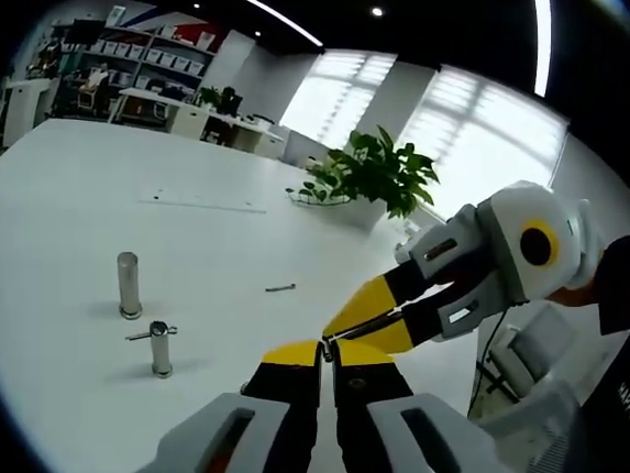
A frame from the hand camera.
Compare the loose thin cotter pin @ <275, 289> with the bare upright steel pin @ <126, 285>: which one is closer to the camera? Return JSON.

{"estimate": "bare upright steel pin"}

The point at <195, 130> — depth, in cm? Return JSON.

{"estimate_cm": 228.8}

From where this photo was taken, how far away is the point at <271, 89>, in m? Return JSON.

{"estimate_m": 4.532}

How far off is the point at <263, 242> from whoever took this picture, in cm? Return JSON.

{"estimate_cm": 41.1}

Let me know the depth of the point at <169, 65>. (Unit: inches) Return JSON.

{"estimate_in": 117.1}

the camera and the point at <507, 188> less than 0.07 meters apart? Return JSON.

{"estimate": false}

